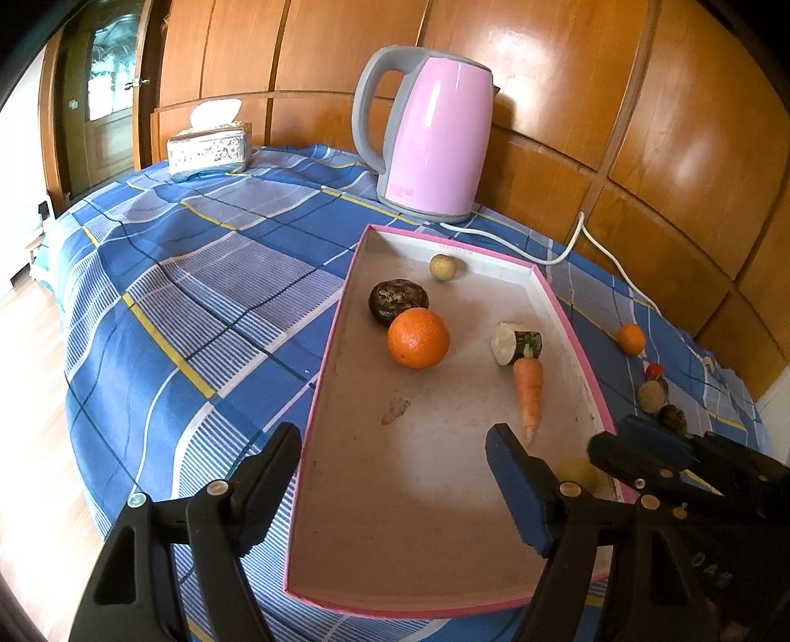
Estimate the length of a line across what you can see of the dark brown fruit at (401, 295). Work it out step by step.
True size ≈ 4.3 cm
Edges: (370, 311), (420, 286)
Size in the image = √((420 - 370)² + (311 - 286)²) = 56 px
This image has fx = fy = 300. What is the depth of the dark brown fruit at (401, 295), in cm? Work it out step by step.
Depth = focal length × true size / size in the image = 300 × 4.3 / 56 = 23.0 cm
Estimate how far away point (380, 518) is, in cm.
13.2
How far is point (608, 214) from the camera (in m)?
0.41
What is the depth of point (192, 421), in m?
0.15
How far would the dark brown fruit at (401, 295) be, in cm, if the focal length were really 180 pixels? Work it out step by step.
Depth = focal length × true size / size in the image = 180 × 4.3 / 56 = 13.8 cm
